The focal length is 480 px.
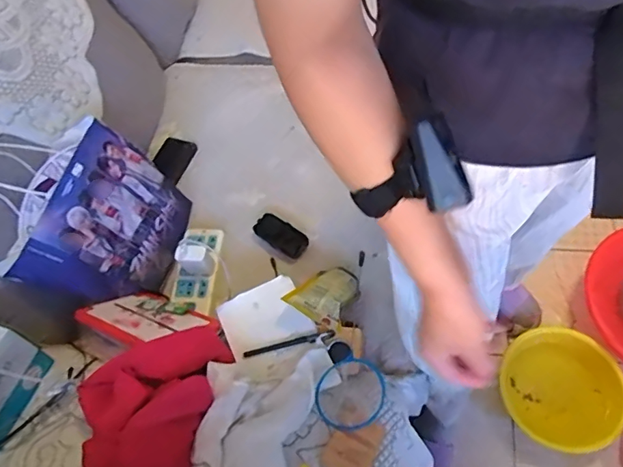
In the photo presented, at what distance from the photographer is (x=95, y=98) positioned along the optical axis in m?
0.933

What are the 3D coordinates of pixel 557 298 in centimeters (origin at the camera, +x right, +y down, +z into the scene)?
(62.4, 16.4, 119.0)

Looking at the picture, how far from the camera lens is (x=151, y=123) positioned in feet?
3.929

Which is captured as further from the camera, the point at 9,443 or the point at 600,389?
the point at 600,389

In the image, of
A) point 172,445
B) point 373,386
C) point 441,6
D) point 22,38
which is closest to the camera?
point 441,6

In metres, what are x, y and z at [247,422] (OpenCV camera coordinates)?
(-0.082, 0.245, 0.635)

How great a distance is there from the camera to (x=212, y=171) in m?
1.047

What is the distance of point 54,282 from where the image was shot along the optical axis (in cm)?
77.0

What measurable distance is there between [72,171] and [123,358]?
310 millimetres

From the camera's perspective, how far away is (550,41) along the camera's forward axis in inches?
13.50

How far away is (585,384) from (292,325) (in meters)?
0.711

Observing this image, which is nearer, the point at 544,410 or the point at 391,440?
the point at 391,440

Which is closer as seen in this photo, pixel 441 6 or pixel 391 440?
pixel 441 6

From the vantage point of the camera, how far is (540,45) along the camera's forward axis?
34.7cm

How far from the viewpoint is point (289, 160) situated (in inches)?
40.47

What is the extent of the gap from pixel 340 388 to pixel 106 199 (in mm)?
486

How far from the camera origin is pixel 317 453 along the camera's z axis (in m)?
0.634

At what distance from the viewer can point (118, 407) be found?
0.639 m

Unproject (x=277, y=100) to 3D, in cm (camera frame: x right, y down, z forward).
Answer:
(-7.7, -30.2, 111.1)

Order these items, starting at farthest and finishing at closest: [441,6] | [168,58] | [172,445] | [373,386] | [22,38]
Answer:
1. [168,58]
2. [22,38]
3. [373,386]
4. [172,445]
5. [441,6]

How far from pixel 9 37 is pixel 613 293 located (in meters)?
1.313

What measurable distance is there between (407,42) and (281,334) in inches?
19.16

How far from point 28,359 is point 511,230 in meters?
0.663
